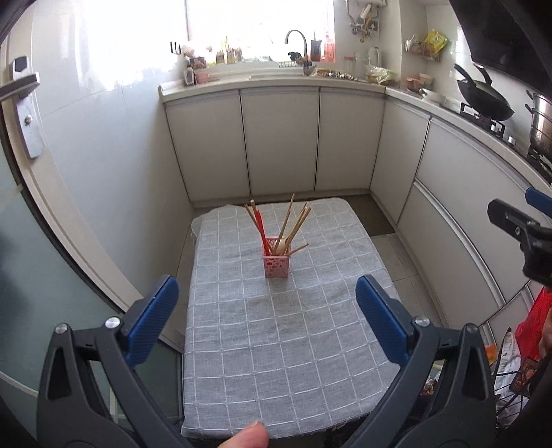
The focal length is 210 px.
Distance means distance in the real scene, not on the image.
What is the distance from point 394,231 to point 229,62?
5.070 feet

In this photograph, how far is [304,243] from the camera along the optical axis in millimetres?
671

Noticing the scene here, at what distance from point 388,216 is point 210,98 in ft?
3.912

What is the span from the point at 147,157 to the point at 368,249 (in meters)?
0.870

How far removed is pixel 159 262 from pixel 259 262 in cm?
43.8

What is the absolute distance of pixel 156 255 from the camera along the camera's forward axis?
2.460 ft

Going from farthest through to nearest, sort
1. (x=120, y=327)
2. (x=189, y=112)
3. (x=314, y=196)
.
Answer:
(x=314, y=196)
(x=189, y=112)
(x=120, y=327)

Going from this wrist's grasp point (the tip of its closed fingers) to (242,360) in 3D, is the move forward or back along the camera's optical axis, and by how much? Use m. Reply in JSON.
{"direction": "forward", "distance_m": 0.268}

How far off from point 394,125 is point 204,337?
1282 millimetres

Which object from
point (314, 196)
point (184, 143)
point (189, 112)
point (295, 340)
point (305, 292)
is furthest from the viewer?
point (314, 196)

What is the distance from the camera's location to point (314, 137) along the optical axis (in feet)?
3.504

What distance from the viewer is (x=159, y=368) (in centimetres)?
43.9

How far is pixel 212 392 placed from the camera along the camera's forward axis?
1.096 feet

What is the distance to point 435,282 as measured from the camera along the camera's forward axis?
72.3 centimetres

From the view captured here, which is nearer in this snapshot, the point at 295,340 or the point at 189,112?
the point at 295,340

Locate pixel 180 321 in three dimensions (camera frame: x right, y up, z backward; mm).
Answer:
(-360, -434, -764)

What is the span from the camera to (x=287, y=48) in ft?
3.511

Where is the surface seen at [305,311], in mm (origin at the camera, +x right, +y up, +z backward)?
(96, -235, -493)

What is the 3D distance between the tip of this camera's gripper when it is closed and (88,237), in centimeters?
37.2

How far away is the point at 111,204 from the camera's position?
0.493m

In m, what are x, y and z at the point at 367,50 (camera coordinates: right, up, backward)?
(0.801, 1.336, -1.155)

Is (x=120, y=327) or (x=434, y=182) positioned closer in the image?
(x=120, y=327)

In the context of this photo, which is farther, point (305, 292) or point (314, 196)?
point (314, 196)

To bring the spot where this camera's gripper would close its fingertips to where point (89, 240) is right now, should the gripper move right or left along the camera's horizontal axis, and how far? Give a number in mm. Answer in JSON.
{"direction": "left", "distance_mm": 333}

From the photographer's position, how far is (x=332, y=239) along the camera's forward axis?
0.678 metres

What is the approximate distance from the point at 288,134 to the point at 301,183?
1.057 ft

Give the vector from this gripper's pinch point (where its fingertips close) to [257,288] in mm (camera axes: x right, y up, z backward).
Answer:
(-25, -156, -421)
